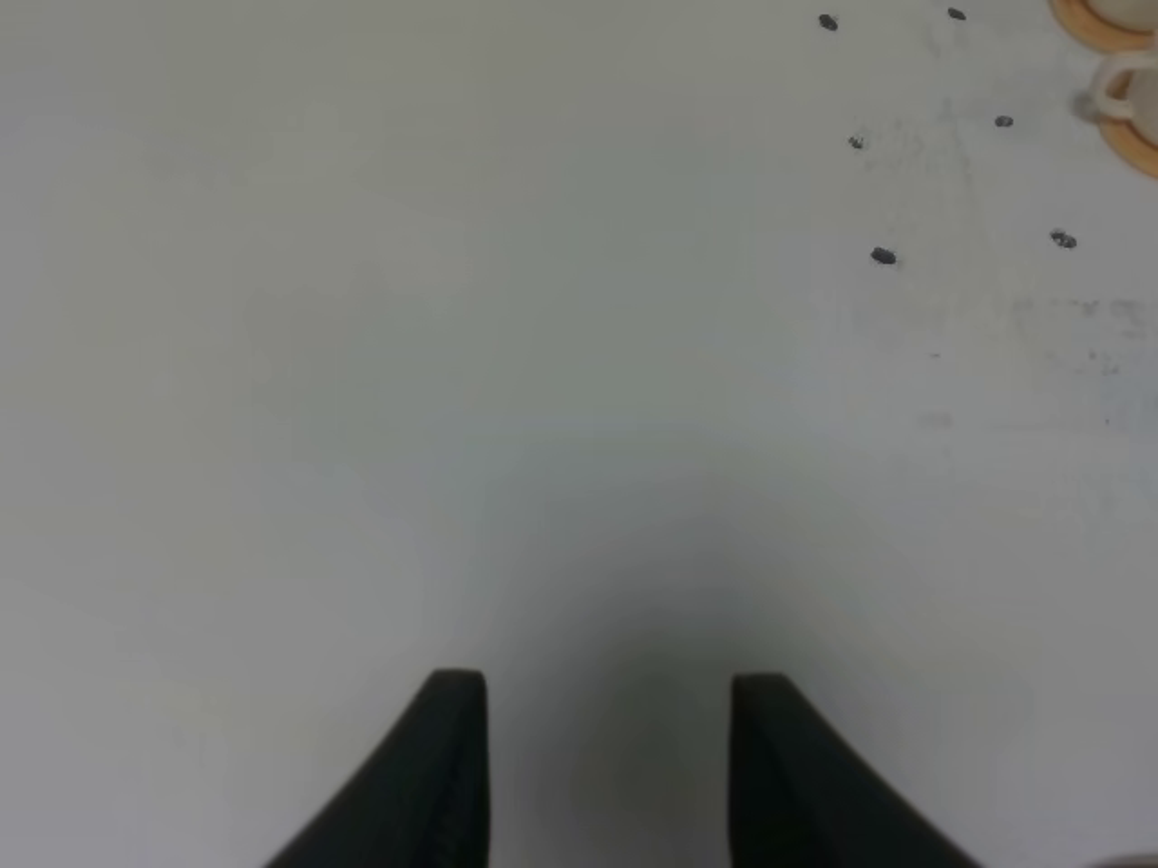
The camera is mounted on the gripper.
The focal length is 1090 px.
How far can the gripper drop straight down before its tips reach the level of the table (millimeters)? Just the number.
192
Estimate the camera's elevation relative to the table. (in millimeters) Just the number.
313
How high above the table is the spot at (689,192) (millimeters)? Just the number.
0
